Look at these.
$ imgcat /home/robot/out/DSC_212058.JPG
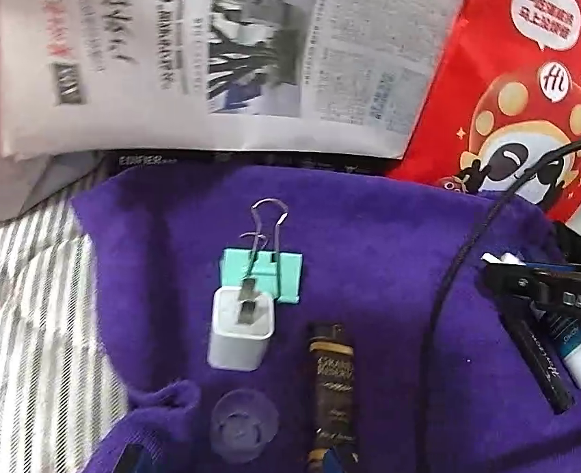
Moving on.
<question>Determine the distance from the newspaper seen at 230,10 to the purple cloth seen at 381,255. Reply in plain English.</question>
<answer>The distance of the newspaper seen at 230,10 from the purple cloth seen at 381,255 is about 179 mm.</answer>
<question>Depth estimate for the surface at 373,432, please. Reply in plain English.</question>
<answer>The depth at the surface at 373,432 is 181 mm.</answer>
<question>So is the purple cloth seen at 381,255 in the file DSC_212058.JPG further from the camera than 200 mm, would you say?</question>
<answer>yes</answer>
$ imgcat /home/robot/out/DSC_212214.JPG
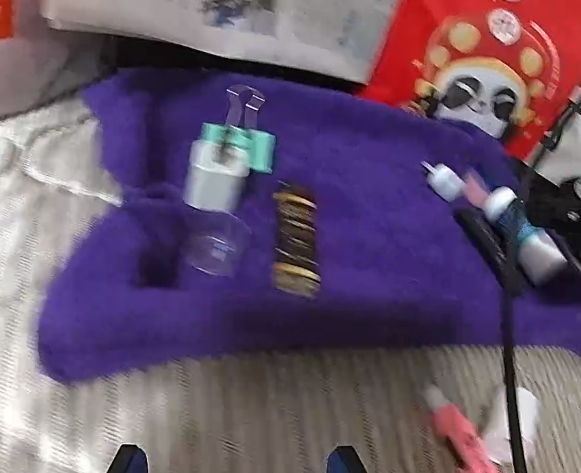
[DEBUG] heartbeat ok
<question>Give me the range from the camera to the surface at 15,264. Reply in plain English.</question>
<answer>Seen from the camera, the surface at 15,264 lies at a depth of 174 mm.</answer>
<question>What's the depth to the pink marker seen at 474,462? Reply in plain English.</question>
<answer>From the lens, the pink marker seen at 474,462 is about 165 mm away.</answer>
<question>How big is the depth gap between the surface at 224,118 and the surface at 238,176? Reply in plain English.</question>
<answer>Subtracting the depth of the surface at 238,176 from that of the surface at 224,118 gives 75 mm.</answer>
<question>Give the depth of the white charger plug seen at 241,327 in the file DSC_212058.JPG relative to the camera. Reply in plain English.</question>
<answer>In camera coordinates, the white charger plug seen at 241,327 in the file DSC_212058.JPG has a depth of 174 mm.</answer>
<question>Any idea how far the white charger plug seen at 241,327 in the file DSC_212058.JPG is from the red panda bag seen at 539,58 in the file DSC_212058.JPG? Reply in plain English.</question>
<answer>From the white charger plug seen at 241,327 in the file DSC_212058.JPG to the red panda bag seen at 539,58 in the file DSC_212058.JPG it is 292 mm.</answer>
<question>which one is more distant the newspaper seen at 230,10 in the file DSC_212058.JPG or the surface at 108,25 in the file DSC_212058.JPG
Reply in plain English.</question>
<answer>Of the two, the newspaper seen at 230,10 in the file DSC_212058.JPG and the surface at 108,25 in the file DSC_212058.JPG, the farther is the newspaper seen at 230,10 in the file DSC_212058.JPG.</answer>
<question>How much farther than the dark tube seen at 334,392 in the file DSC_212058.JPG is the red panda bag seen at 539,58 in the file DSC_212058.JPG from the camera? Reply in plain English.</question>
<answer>Measured from the camera, the red panda bag seen at 539,58 in the file DSC_212058.JPG sits behind the dark tube seen at 334,392 in the file DSC_212058.JPG by 78 mm.</answer>
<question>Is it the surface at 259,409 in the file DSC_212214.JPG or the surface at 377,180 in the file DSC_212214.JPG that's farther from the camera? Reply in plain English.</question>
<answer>Of the surface at 259,409 in the file DSC_212214.JPG and the surface at 377,180 in the file DSC_212214.JPG, the more remote from the camera is the surface at 377,180 in the file DSC_212214.JPG.</answer>
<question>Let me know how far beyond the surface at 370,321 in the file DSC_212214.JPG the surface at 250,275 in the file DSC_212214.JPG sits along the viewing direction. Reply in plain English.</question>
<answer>Relative to the camera, the surface at 250,275 in the file DSC_212214.JPG is deeper than the surface at 370,321 in the file DSC_212214.JPG by 30 mm.</answer>
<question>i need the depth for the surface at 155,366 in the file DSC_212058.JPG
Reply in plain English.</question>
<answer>The surface at 155,366 in the file DSC_212058.JPG is at a depth of 144 mm.</answer>
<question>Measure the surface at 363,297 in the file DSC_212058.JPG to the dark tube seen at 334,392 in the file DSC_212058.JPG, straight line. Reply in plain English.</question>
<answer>The 3D distance between the surface at 363,297 in the file DSC_212058.JPG and the dark tube seen at 334,392 in the file DSC_212058.JPG comes to 75 mm.</answer>
